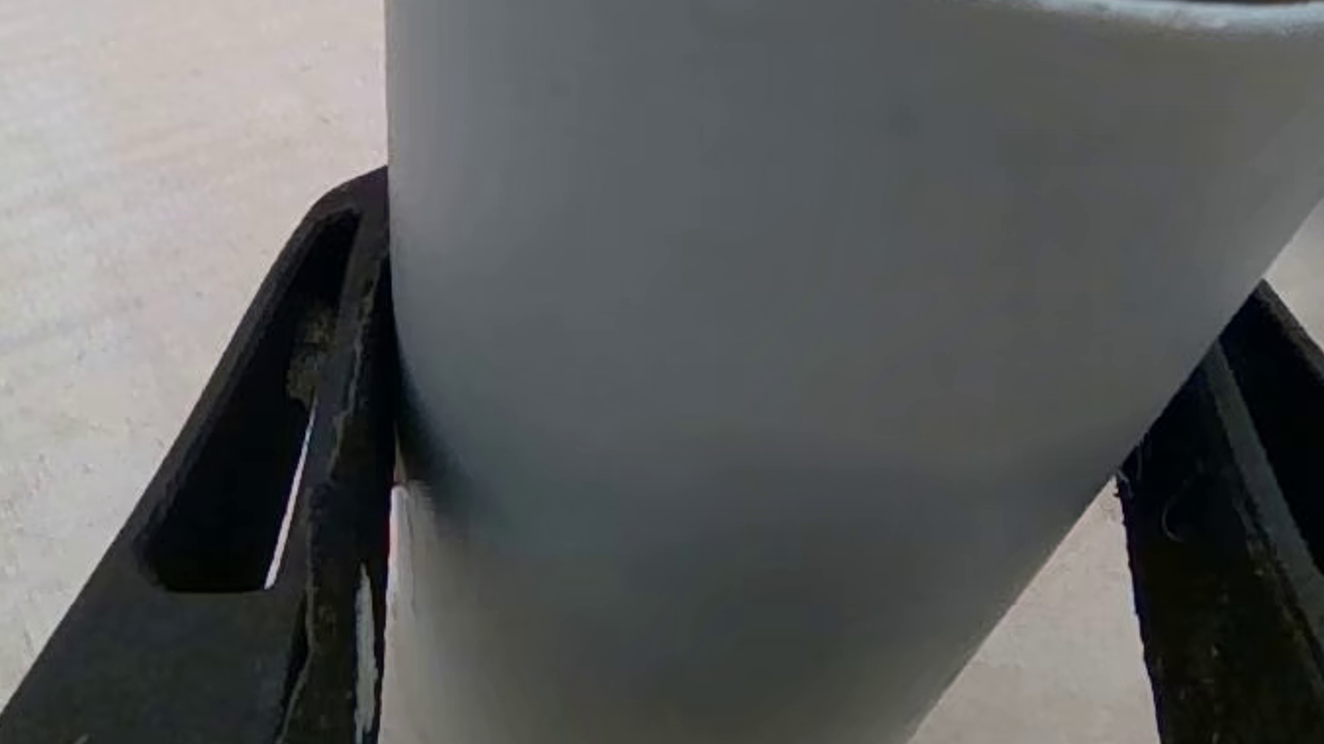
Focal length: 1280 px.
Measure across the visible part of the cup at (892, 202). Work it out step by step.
Real size: about 5.5 cm
Edge pixels: (393, 213), (1321, 194)
Size in the image = sqrt((1321 - 393)^2 + (213 - 194)^2) = 928 px
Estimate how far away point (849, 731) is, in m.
0.104
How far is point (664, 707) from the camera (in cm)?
9.7
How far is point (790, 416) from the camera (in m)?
0.070
